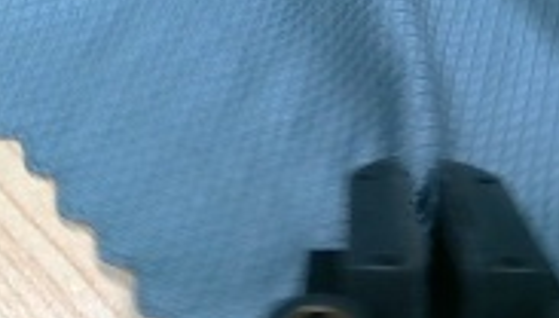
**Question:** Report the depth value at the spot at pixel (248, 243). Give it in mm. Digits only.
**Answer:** 99

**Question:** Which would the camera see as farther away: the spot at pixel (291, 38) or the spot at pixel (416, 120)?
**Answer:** spot at pixel (291, 38)

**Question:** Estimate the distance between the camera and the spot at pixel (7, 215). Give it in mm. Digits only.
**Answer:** 128

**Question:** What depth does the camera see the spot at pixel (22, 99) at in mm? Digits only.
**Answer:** 126

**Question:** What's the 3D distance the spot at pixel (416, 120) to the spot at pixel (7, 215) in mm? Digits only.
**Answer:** 77

